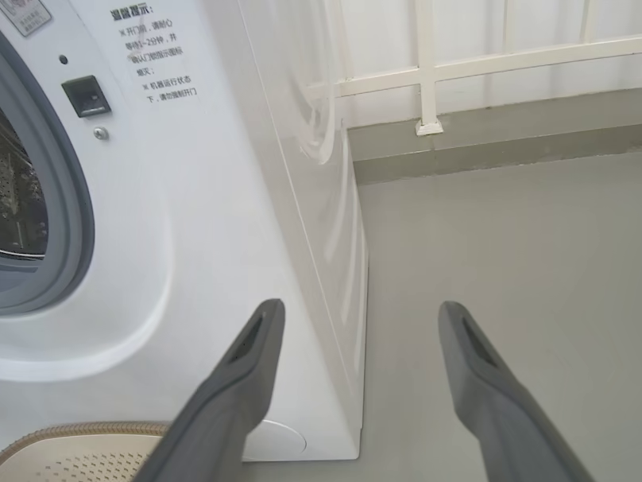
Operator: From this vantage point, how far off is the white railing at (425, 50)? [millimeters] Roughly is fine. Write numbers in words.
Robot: nine hundred four millimetres
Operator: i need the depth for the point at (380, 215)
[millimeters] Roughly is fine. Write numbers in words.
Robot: nine hundred fifteen millimetres
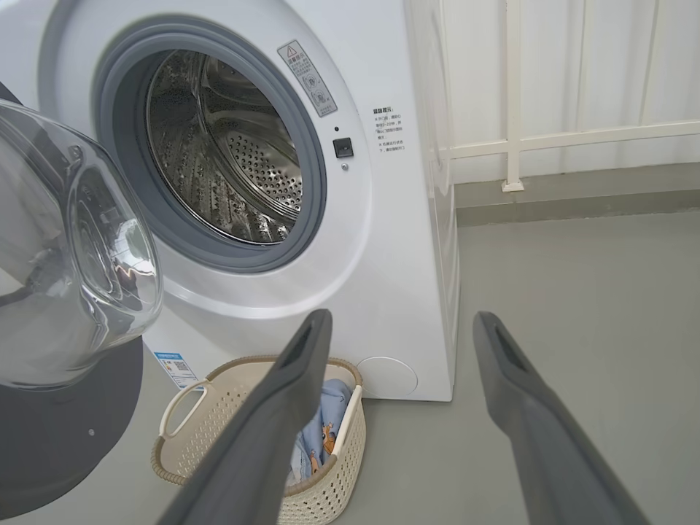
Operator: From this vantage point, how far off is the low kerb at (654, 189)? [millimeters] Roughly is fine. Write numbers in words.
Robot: nine hundred sixty-one millimetres
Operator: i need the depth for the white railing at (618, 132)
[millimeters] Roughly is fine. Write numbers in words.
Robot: nine hundred seventy millimetres
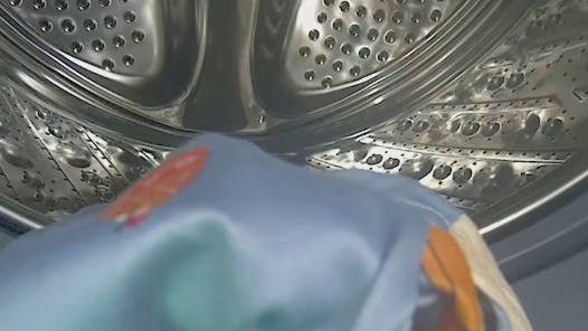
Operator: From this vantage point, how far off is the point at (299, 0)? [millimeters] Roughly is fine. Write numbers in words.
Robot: four hundred nineteen millimetres
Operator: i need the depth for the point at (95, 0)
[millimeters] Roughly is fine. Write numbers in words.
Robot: three hundred ninety-two millimetres
